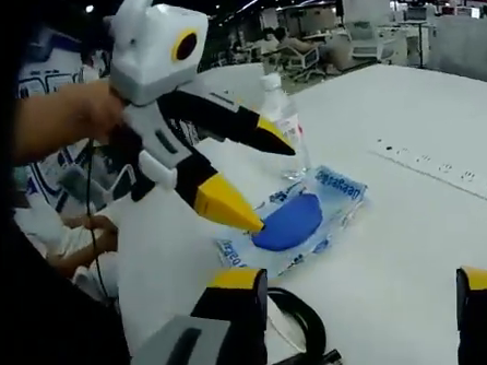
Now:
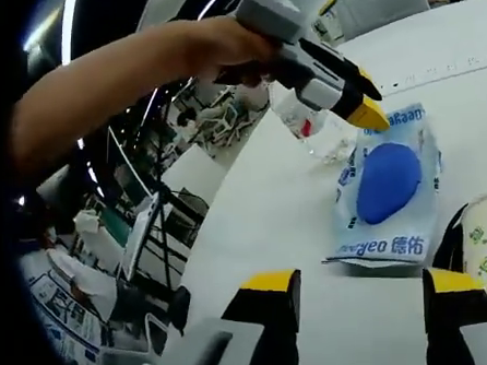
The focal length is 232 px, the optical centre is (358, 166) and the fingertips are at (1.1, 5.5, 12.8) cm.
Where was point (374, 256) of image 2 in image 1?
[228, 262]
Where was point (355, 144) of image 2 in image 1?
[302, 178]
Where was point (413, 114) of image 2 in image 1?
[353, 191]
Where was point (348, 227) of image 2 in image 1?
[243, 233]
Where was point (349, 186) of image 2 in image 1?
[273, 205]
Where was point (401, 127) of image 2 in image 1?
[337, 193]
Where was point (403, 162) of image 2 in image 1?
[305, 222]
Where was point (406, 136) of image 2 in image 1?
[331, 204]
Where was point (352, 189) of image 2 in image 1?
[270, 209]
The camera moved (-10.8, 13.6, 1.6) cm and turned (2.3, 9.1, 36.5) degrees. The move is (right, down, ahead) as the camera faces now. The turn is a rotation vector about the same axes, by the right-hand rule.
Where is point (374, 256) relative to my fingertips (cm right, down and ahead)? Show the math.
Match in image 1: (228, 262)
Lens distortion: too large to triangulate
Estimated depth ≈ 20.3 cm
Right of the camera ≈ 1.5 cm
Down from the camera ≈ 8.3 cm
Offset = (right, down, depth) - fingertips = (1.5, 8.3, 20.3) - (1.1, 5.5, 12.8) = (0.4, 2.8, 7.5) cm
Between the fingers? no
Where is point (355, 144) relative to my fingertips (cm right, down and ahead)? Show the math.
Match in image 1: (302, 178)
Lens distortion: small
Without the rotation = (302, 178) rotated by (-2.3, -9.1, -36.5) degrees = (286, 232)
Disparity in y = 232 - 144 = 88 px
Pixels from centre = 232 - 166 = 66 px
Depth = (focal length * move down - pixels from centre * move ahead) / disparity = (232 * 13.6 - 66 * 1.6) / 88 = (3155.2 - 105.6) / 88 = 3049.6 / 88 = 34.7 cm
Right of the camera = (x - centre x) * depth / focal length = (355 - 358) * 34.7 / 232 = -0.4 cm
Down from the camera = (y - centre y) * depth / focal length = (144 - 166) * 34.7 / 232 = -3.3 cm
Offset = (right, down, depth) - fingertips = (-0.4, -3.3, 34.7) - (1.1, 5.5, 12.8) = (-1.5, -8.8, 21.9) cm
Between the fingers? no
